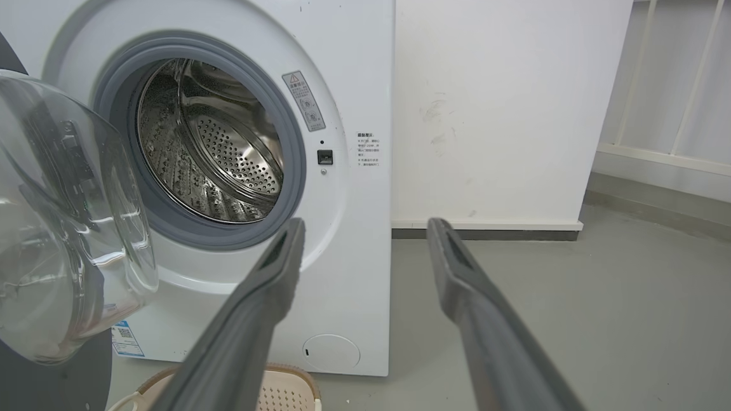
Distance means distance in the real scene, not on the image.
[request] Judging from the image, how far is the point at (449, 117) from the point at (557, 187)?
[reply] 43.6 cm
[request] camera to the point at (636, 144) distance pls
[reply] 132.1 cm
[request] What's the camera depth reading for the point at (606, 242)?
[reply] 110.9 cm
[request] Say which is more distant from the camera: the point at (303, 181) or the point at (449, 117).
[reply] The point at (449, 117)
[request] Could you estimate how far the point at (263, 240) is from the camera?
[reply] 54.3 cm
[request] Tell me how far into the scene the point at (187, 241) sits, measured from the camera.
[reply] 55.5 cm
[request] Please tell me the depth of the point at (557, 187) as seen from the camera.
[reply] 105.0 cm
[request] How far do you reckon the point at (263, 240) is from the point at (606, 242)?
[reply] 117.1 cm
